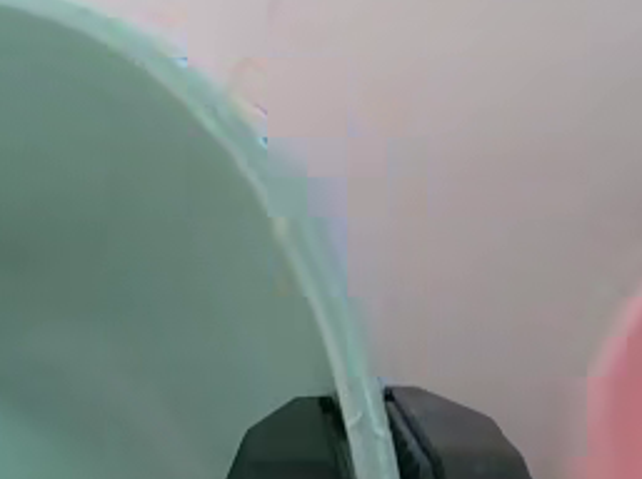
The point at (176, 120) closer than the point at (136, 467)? yes
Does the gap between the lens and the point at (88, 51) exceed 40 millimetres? yes
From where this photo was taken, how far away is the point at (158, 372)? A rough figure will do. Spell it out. one hundred seventeen millimetres
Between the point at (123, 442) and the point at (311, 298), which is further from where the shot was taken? the point at (123, 442)
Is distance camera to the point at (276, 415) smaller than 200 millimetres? yes
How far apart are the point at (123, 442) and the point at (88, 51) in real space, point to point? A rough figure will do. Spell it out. fifty-one millimetres
